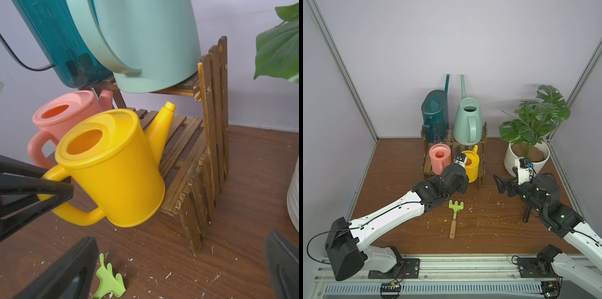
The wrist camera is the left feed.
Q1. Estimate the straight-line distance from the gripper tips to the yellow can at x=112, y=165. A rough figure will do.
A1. I estimate 4 inches.

